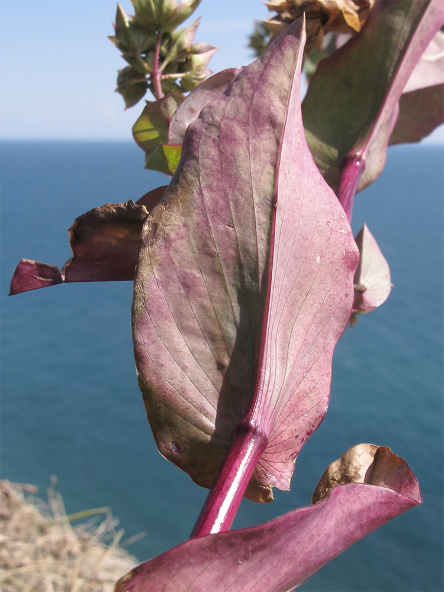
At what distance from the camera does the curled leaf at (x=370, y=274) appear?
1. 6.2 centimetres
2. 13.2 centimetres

2

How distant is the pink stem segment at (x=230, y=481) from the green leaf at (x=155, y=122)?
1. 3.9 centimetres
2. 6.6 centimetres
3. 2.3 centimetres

2

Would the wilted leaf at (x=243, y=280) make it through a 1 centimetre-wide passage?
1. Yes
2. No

2

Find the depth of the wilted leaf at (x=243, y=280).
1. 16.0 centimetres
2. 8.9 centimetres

2

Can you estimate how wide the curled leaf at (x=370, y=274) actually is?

0.6 centimetres

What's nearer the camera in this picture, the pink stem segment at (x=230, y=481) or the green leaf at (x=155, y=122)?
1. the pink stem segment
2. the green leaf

1

